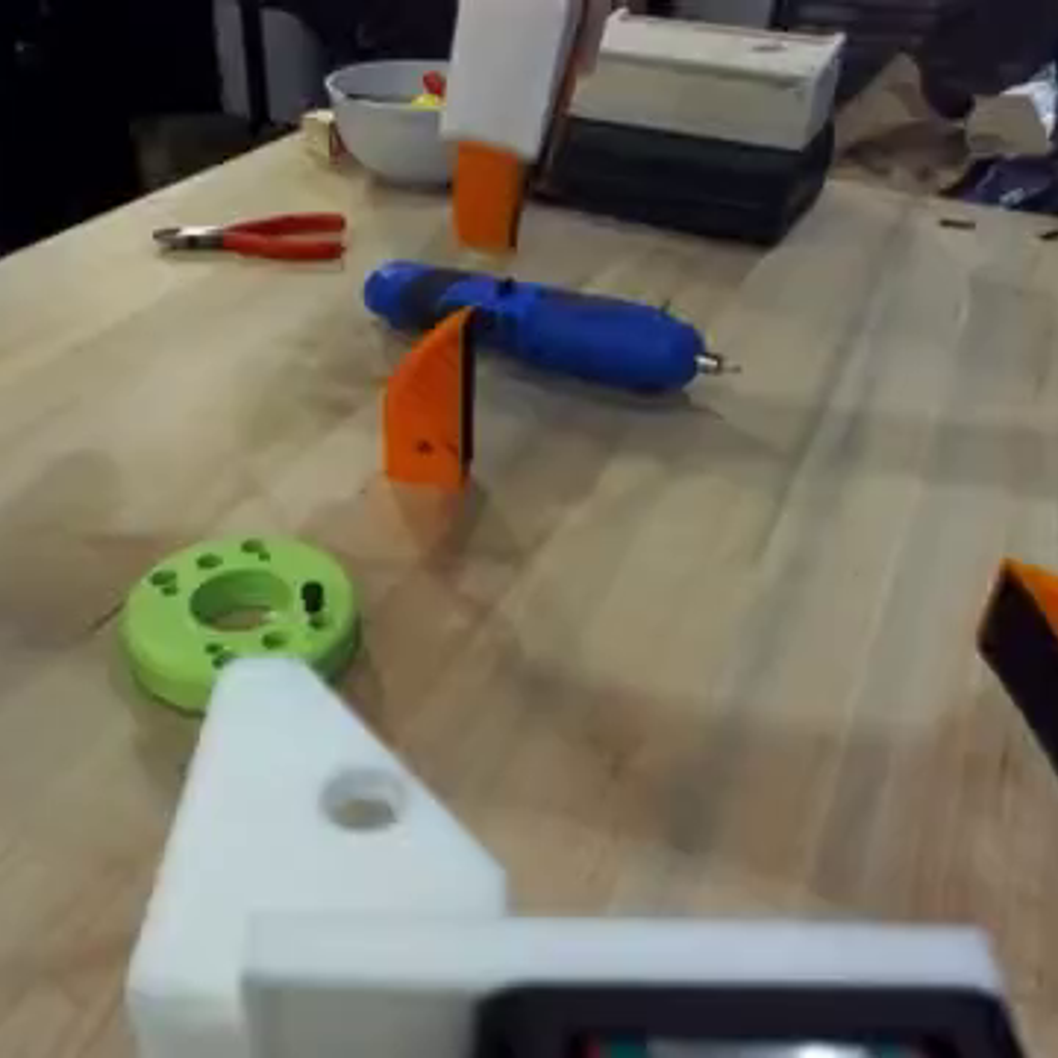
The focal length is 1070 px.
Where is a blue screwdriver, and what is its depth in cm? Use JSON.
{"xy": [601, 339], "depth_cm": 58.2}
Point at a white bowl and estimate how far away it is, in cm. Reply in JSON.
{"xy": [392, 130], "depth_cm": 81.8}
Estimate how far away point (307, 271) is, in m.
0.727
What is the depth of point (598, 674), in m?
0.416
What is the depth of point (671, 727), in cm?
39.4
